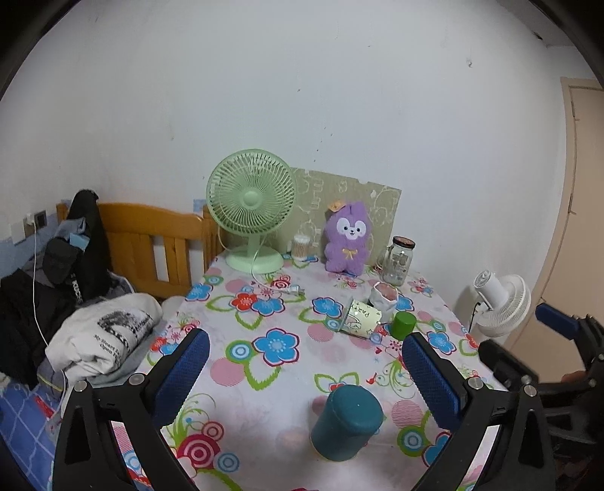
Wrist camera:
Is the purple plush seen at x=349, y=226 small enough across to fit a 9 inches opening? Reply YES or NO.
YES
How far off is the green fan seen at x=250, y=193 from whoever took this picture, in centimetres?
49.4 centimetres
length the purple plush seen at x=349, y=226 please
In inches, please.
8.3 inches
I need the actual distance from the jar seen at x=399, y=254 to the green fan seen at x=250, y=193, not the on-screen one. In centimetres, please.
45.7 centimetres
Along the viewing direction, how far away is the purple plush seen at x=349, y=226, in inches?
26.9 inches
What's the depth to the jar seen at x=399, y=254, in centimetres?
65.7 centimetres
